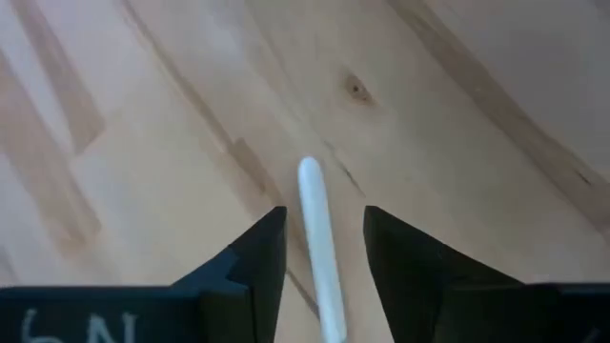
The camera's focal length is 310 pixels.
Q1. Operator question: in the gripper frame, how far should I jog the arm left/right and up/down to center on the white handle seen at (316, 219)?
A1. left 0.4 centimetres and down 2.1 centimetres

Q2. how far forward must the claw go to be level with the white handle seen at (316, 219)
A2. 4.0 centimetres

